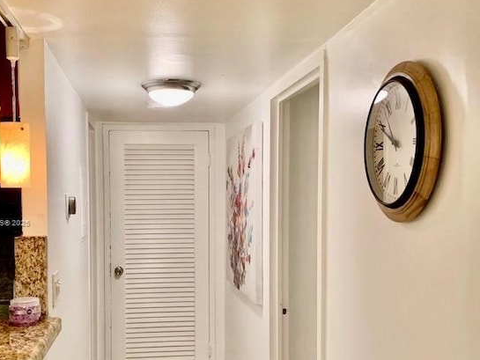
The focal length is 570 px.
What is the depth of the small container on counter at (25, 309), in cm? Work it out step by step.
Edge pixels: (8, 311), (41, 311)
Physical span ≈ 10.9 cm
Span in pixels = 41 - 8 = 33 px
Depth = focal length × physical span / span in pixels = 570 × 10.9 / 33 = 188.3 cm
